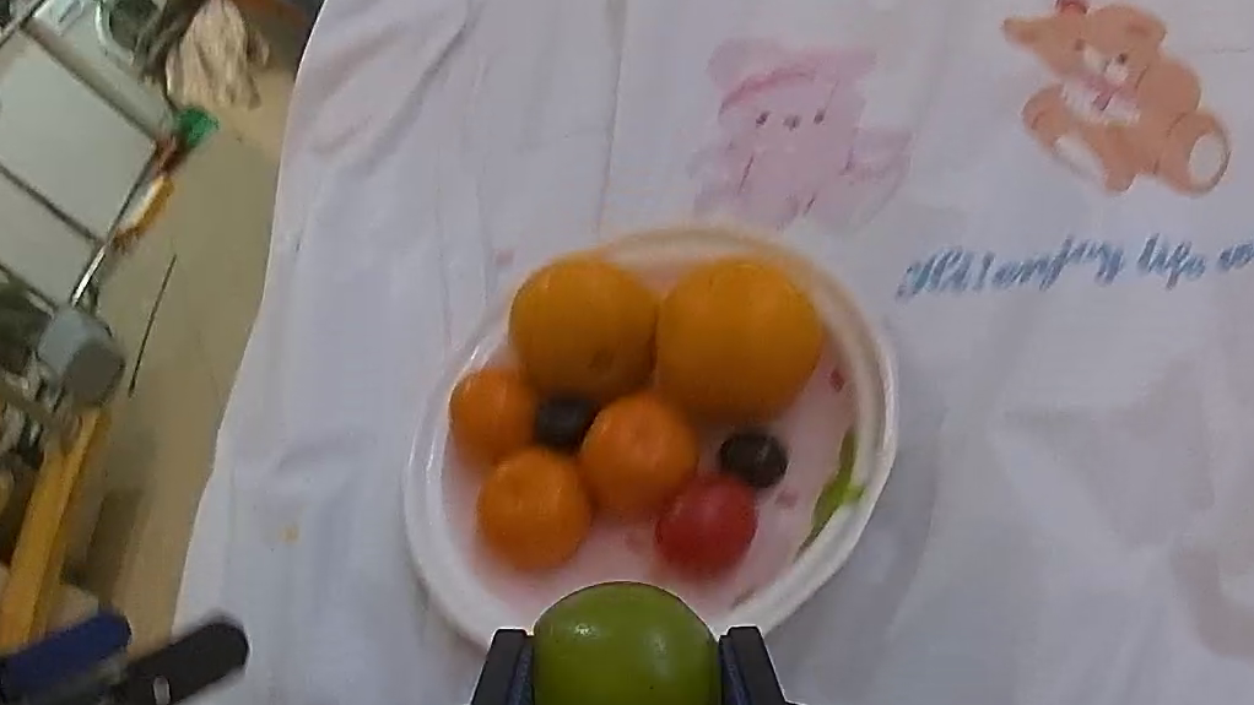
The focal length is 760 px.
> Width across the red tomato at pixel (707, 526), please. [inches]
Best guess: 1.5 in.
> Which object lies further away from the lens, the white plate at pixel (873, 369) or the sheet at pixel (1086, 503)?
The farther one is the white plate.
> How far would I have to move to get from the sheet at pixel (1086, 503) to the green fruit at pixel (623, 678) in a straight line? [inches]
Somewhere around 7.2 in.
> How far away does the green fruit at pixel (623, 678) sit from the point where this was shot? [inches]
Its depth is about 4.3 in.
